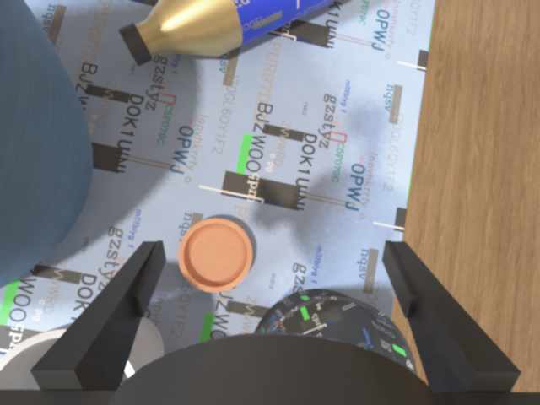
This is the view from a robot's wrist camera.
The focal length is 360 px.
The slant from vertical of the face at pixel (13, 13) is 2 deg.
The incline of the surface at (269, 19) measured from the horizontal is 78 deg.
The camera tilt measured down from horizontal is 81 deg.
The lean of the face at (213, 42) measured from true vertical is 13 deg.
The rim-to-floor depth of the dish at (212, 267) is 1.1 cm.
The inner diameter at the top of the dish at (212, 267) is 5.2 cm.
